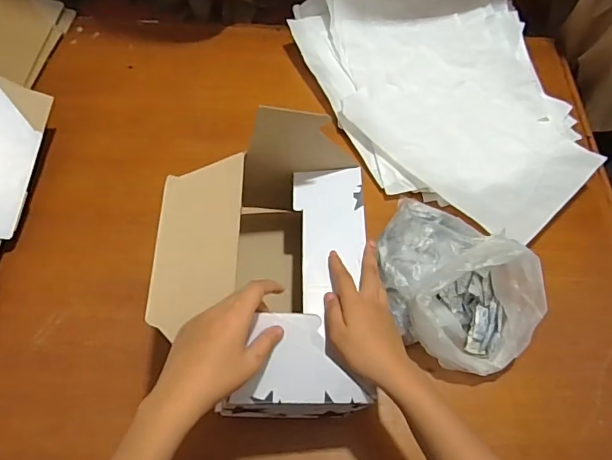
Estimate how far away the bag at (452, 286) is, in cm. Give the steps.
Endpoints: (378, 242), (547, 311)
True size ≈ 22.4 cm
Size in the image = √((547 − 378)² + (311 − 242)²) = 183 px
Focal length ≈ 470 px
Distance from the camera = focal length × true size / size in the image = 470 × 22.4 / 183 = 57.5 cm
